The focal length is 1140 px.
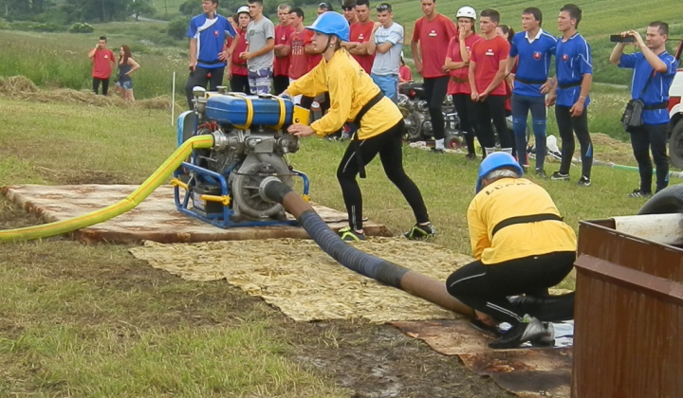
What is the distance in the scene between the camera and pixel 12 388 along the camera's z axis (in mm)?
4934

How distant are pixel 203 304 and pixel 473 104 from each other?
804 cm

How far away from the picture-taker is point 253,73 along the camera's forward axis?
16.2 m

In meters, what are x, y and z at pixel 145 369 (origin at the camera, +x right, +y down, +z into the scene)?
(-0.89, 0.77, 5.16)

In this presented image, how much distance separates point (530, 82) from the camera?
43.7 feet

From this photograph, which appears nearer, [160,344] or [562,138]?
[160,344]

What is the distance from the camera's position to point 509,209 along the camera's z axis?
598 centimetres

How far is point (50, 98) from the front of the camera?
23031 millimetres

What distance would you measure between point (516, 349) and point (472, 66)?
8.15 metres

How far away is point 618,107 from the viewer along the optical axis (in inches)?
1150

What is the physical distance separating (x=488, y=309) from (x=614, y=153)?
14.4 metres

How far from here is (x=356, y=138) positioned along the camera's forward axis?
8617 millimetres

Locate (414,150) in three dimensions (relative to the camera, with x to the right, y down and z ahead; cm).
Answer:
(102, -69, 1595)

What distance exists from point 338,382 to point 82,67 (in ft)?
80.5

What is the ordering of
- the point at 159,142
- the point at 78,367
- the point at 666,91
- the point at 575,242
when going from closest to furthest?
the point at 78,367
the point at 575,242
the point at 666,91
the point at 159,142

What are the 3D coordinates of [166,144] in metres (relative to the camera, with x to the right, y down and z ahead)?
(-2.34, -0.73, 15.21)

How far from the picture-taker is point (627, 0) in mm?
61625

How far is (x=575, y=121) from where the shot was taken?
13062mm

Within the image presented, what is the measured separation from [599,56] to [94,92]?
2299 centimetres

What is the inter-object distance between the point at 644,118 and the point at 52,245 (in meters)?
6.73

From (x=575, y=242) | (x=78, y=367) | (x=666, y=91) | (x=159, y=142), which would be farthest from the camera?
(x=159, y=142)

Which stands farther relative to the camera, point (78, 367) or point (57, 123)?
point (57, 123)

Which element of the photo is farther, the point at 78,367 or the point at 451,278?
the point at 451,278
